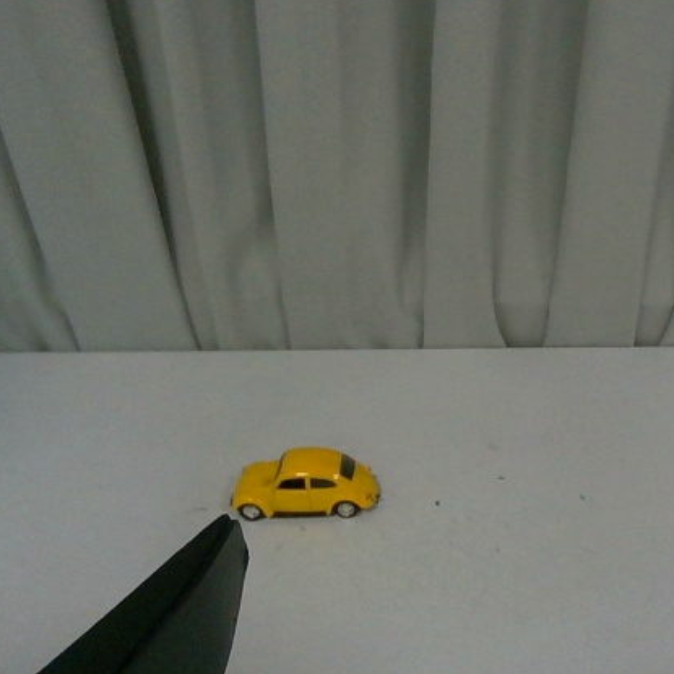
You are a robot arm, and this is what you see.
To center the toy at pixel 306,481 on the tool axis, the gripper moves 8.8 centimeters left and 20.9 centimeters down.
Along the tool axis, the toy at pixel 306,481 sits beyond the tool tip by 26.3 centimeters.
